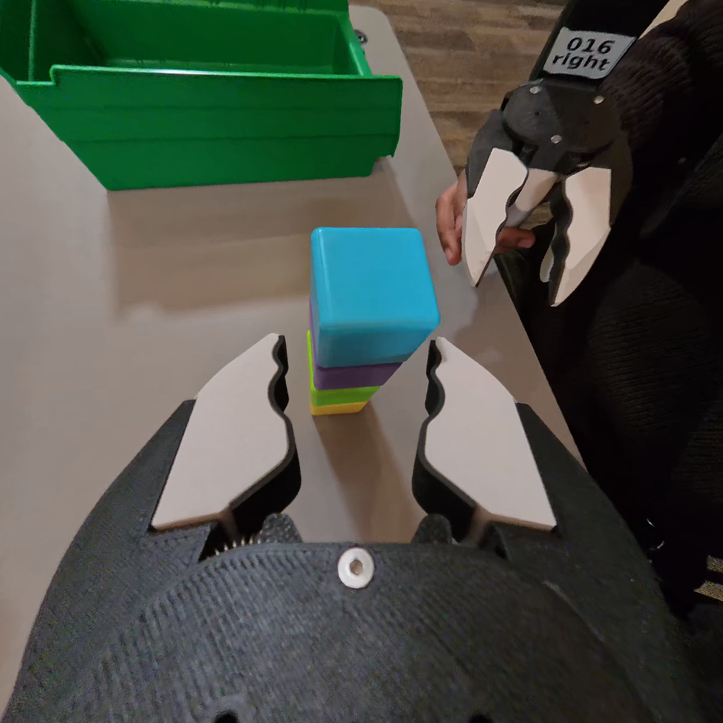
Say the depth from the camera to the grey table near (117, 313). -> 25.2 centimetres.
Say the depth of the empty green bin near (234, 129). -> 25.9 centimetres.
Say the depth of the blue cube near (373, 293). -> 10.1 centimetres.
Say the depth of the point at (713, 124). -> 29.9 centimetres.
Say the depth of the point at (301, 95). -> 24.5 centimetres.
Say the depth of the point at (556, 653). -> 4.1 centimetres.
